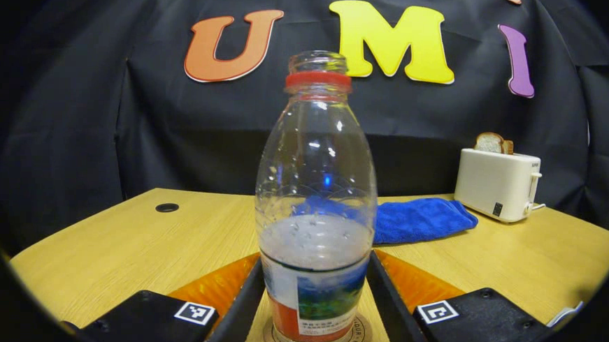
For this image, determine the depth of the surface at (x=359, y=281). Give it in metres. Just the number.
0.102
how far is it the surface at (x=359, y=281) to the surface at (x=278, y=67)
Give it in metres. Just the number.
0.506
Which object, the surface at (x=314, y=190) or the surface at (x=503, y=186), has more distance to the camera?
surface at (x=503, y=186)
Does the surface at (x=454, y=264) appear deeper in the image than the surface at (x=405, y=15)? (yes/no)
no
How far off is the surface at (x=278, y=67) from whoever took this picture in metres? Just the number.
0.464
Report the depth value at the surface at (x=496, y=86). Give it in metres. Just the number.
0.402
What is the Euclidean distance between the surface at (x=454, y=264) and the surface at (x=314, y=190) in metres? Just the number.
0.244
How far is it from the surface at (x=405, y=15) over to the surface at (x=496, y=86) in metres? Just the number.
0.349
